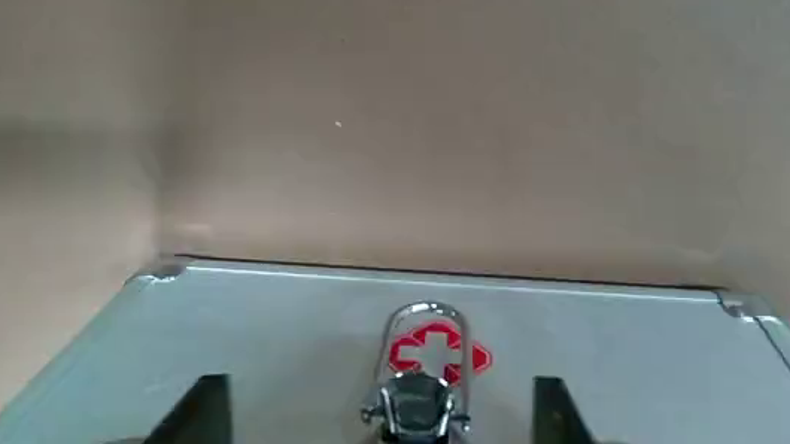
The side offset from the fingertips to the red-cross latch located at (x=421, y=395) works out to 0.01 m to the right.
